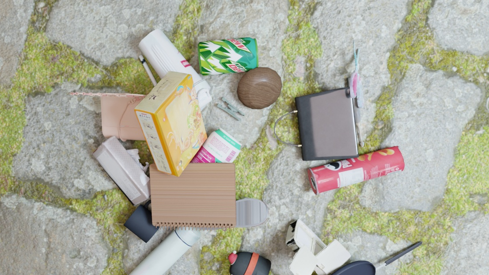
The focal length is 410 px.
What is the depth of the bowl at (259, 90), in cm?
101.8
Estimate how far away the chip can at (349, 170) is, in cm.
104.6
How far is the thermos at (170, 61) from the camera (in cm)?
101.3
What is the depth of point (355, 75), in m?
1.006
